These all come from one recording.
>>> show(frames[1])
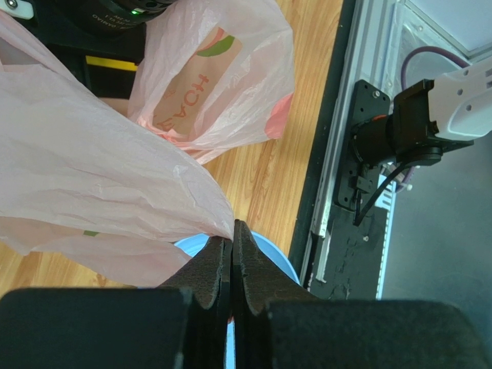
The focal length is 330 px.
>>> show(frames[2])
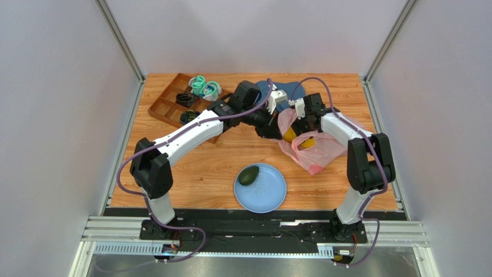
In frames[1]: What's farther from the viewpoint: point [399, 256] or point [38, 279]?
point [399, 256]
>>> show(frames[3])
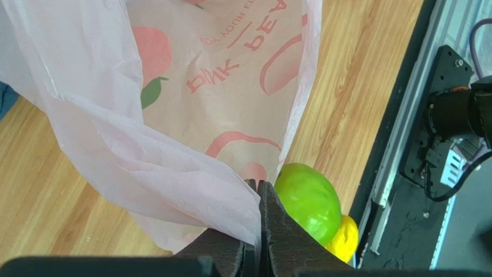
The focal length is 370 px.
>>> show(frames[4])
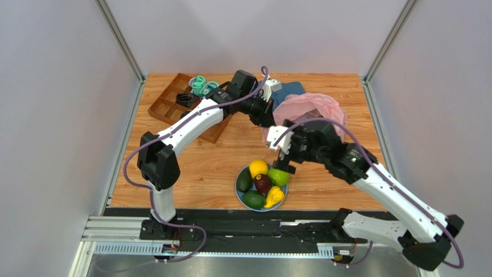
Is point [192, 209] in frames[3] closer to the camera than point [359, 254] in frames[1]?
yes
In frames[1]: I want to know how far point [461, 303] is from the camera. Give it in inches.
22.1 inches
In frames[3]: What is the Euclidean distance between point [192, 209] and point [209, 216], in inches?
0.3 inches
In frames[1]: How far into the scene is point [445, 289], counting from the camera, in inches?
21.5 inches
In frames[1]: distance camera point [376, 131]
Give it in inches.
17.4 inches
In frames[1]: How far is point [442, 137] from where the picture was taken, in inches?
13.9 inches
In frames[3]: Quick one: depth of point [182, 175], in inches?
4.4 inches
